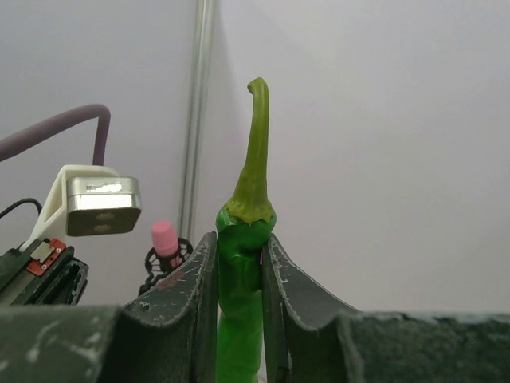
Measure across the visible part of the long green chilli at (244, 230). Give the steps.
Real size ≈ 2.0 cm
Edge pixels: (217, 230), (272, 230)
Size in the image = 272 - 217 = 55 px
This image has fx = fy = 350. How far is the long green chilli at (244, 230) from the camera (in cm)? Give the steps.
Distance = focal length × real size / size in the image = 350 × 2.0 / 55 = 12.7 cm
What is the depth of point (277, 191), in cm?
70.9
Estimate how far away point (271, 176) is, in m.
0.718
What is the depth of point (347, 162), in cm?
61.2
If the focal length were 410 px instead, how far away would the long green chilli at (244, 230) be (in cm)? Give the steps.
Distance = focal length × real size / size in the image = 410 × 2.0 / 55 = 14.9 cm
